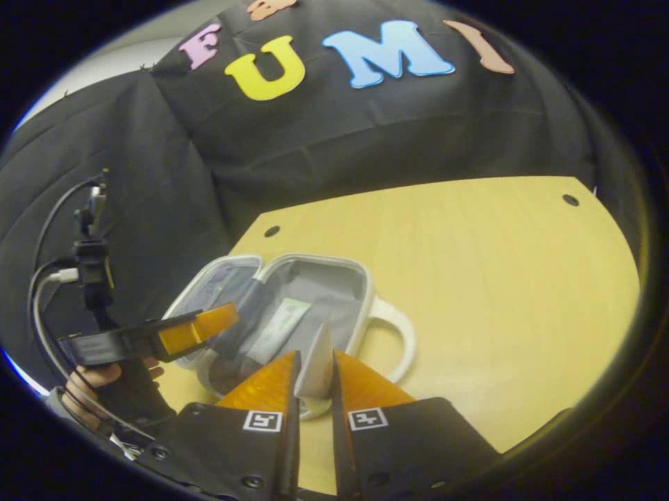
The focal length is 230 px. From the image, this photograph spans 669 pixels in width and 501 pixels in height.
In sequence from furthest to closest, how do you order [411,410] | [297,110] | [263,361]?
[297,110]
[263,361]
[411,410]

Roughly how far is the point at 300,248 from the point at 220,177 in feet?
2.36

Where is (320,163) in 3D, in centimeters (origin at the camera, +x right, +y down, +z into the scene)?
(-4.3, -35.7, 74.9)

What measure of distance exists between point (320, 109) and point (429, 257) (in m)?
0.62

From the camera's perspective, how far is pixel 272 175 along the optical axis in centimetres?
84.3

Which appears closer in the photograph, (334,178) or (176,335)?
(176,335)

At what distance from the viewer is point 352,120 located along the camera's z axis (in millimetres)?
598

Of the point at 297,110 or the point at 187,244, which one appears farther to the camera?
the point at 187,244

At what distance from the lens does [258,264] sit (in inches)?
16.09

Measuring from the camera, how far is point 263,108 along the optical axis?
0.64 metres

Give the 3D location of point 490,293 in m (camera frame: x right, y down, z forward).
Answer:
(0.239, 0.070, 0.270)

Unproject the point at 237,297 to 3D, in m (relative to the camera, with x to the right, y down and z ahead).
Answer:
(-0.164, 0.091, 0.343)

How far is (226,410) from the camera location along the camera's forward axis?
0.06m

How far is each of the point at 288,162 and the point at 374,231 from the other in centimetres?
52.1

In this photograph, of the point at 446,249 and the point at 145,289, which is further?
the point at 145,289

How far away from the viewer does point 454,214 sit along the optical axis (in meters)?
0.43

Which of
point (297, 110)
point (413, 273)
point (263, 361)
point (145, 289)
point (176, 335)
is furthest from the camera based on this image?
point (145, 289)

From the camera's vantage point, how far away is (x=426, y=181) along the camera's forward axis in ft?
2.18

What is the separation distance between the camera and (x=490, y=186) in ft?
1.50

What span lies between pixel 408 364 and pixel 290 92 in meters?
0.88

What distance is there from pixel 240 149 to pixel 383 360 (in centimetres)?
95.7

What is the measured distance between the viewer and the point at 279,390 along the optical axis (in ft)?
0.28

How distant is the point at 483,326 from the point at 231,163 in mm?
1060
